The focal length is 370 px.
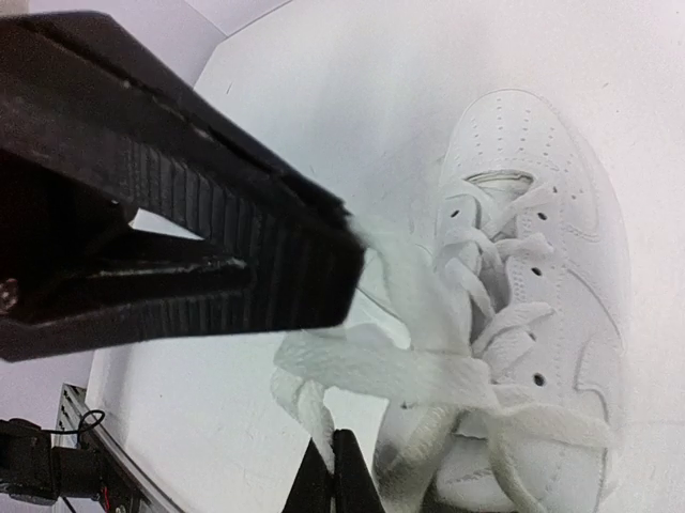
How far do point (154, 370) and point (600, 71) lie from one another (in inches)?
19.14

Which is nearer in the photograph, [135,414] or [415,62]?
[415,62]

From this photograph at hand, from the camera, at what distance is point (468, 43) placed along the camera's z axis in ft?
0.860

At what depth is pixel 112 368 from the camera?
0.426 m

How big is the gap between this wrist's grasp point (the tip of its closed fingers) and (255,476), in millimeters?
190

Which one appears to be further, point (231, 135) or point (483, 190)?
point (483, 190)

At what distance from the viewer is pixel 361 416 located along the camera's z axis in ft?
0.686

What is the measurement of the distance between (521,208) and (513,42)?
0.202m

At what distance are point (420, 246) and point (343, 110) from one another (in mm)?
166

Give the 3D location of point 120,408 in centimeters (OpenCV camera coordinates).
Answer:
(-26.9, 19.0, 38.2)

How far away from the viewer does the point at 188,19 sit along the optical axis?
0.641 meters

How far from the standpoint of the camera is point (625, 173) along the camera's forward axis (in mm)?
161

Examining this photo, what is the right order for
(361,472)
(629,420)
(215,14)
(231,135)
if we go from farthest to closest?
(215,14) → (629,420) → (361,472) → (231,135)

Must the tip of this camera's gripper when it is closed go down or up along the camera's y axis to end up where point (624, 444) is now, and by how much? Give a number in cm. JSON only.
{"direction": "down", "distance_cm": 3.7}

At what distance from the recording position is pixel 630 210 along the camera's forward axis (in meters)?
0.154

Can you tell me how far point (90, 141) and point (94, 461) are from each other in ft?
1.521

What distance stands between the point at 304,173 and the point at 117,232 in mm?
253

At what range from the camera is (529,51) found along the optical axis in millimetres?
224

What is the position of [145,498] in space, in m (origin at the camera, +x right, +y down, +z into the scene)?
(-0.193, 0.245, 0.285)

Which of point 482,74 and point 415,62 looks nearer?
point 482,74

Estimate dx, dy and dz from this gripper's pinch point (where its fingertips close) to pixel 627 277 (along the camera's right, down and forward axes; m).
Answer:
(0.145, -0.041, 0.052)

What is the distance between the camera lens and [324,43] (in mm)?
393

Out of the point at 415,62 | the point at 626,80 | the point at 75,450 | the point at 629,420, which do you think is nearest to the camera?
the point at 629,420

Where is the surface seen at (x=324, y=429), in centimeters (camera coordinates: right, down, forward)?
(-0.3, 4.5, 9.0)

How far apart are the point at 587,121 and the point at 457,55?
12.9cm

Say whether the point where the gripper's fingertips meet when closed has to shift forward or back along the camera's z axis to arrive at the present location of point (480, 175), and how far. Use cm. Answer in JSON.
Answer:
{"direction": "forward", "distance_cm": 4.6}

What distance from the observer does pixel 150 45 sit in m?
0.585
